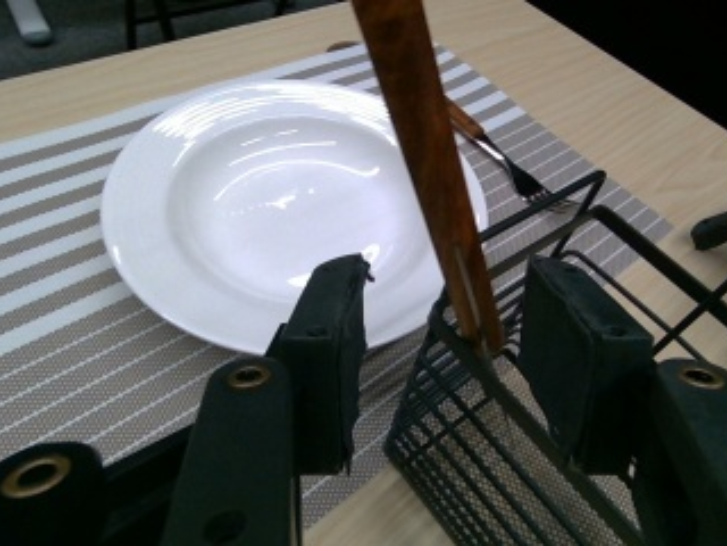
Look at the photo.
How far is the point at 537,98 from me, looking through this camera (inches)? 16.6 in
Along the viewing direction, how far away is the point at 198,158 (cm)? 30.3 cm
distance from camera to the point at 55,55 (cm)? 140.5 cm
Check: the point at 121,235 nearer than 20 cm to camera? no
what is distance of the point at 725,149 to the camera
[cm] 40.9 cm
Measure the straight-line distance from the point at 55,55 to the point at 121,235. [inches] 58.1 in
